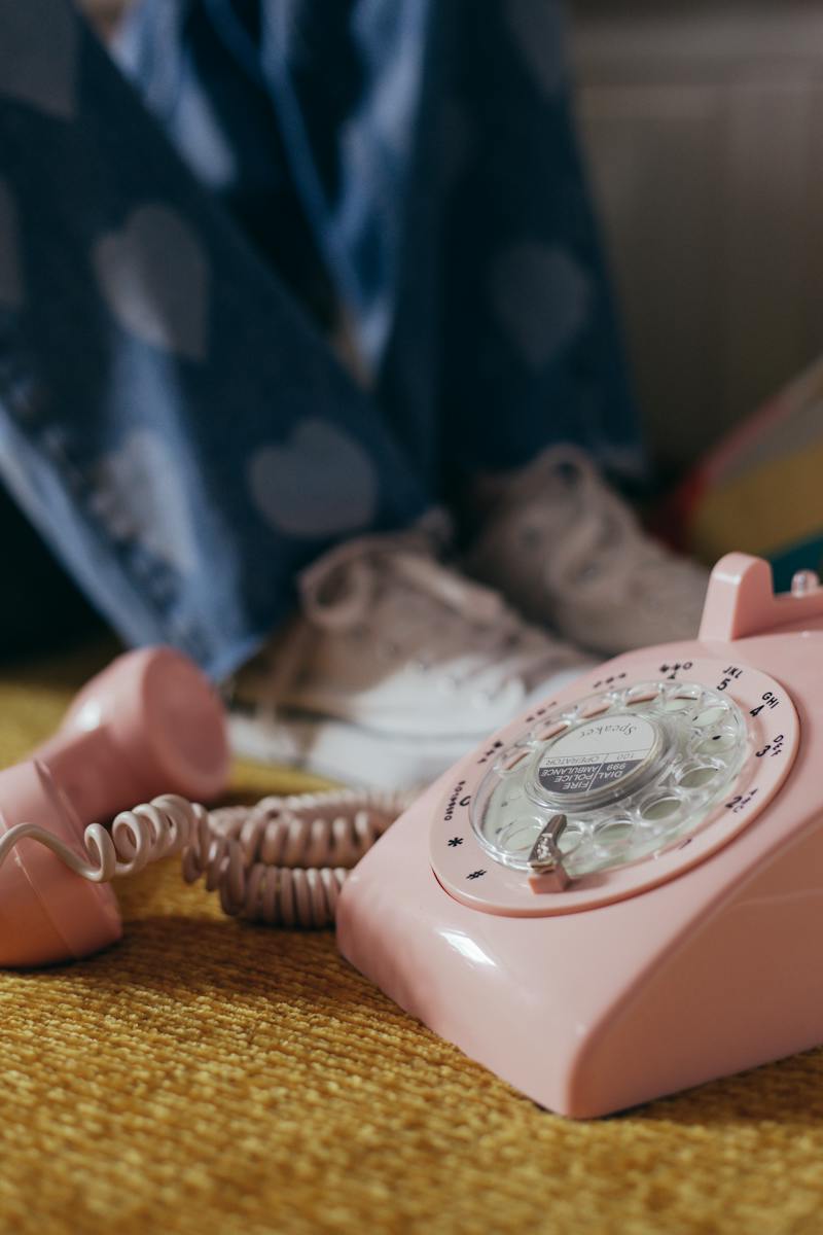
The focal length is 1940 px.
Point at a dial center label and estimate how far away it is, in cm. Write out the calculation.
Pixel: (598, 754)
Endpoints: (538, 782), (656, 728)
Apparent size = sqrt((656 - 538)**2 + (782 - 728)**2) = 130 px
Actual size ~ 3.9 cm
Distance = focal length * actual size / apparent size = 1940 * 3.9 / 130 = 58.2 cm
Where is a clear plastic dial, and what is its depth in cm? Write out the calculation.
Pixel: (613, 777)
Endpoints: (475, 832), (744, 722)
Apparent size = sqrt((744 - 475)**2 + (832 - 722)**2) = 291 px
Actual size ~ 8.5 cm
Distance = focal length * actual size / apparent size = 1940 * 8.5 / 291 = 56.7 cm
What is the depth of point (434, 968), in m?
0.56
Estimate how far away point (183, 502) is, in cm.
76.2
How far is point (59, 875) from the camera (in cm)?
58.5
